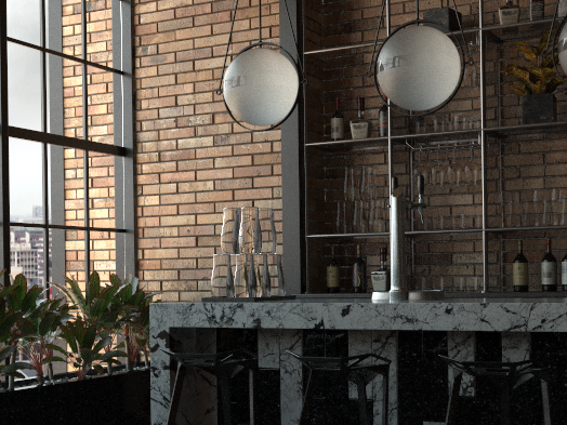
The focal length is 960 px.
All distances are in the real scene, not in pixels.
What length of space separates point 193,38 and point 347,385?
3259mm

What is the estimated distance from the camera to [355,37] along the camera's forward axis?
6.28 meters

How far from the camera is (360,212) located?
5.94 m

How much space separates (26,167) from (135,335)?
50.8 inches

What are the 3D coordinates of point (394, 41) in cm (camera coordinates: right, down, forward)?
(44, -68, 387)

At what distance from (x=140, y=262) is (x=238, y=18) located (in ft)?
5.70

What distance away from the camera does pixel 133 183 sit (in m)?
6.53

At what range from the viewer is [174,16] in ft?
21.2

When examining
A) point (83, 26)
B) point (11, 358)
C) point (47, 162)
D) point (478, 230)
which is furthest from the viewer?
point (83, 26)

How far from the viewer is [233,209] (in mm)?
4310

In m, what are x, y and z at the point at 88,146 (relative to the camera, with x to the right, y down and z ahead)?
(-1.26, -0.42, 6.22)

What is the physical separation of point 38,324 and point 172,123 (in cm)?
182

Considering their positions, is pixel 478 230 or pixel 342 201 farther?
pixel 342 201

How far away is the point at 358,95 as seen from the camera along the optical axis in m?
6.26

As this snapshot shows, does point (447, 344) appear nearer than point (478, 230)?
Yes

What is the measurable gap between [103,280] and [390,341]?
299 cm

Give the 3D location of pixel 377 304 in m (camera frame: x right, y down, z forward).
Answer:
(0.35, 0.35, 3.61)

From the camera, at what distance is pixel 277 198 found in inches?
239

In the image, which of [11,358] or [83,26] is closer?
[11,358]

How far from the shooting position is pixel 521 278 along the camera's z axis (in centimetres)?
547

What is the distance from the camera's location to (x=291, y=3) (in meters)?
6.05

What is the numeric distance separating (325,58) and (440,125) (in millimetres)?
1074

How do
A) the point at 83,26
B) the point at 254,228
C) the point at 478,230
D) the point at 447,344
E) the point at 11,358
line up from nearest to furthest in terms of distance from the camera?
the point at 447,344, the point at 254,228, the point at 11,358, the point at 478,230, the point at 83,26
